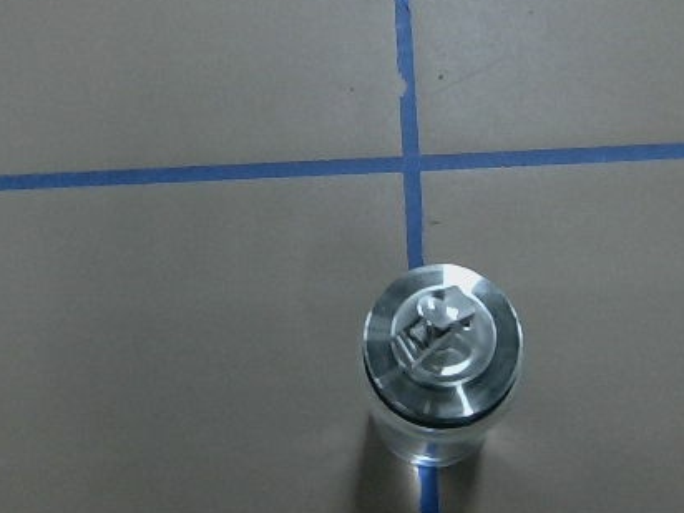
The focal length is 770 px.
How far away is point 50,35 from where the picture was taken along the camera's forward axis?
492mm

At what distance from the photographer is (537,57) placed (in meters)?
0.466

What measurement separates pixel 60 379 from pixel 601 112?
344 mm

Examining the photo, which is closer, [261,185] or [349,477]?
[349,477]

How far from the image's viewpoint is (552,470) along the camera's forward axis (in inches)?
15.40

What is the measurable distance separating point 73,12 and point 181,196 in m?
0.155

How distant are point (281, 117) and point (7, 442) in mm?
236

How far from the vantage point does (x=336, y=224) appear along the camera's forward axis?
44.0 centimetres

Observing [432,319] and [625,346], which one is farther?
[625,346]

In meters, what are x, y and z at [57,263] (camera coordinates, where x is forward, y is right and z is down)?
(0.443, -0.163, 0.004)

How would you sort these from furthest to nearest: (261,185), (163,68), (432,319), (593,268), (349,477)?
(163,68)
(261,185)
(593,268)
(349,477)
(432,319)

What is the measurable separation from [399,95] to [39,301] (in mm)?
241

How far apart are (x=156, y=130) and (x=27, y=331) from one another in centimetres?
13.8

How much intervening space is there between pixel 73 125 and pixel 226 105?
9.4cm

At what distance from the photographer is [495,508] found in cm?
38.7

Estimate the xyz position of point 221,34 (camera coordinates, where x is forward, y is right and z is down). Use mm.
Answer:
(485, -77, -142)

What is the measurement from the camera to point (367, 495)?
39.3 cm

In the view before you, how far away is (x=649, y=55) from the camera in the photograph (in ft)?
1.513

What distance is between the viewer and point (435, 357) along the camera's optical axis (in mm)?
241

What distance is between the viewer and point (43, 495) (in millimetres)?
403

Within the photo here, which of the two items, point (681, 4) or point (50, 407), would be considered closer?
point (50, 407)

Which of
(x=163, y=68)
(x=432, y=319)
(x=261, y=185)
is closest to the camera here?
(x=432, y=319)

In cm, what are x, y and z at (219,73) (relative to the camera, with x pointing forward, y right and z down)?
(47.6, -7.6, -11.4)
